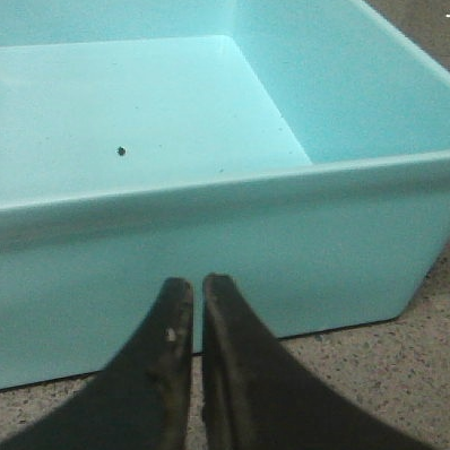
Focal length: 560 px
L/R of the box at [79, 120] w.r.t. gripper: left
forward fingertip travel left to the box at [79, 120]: 10.0 in
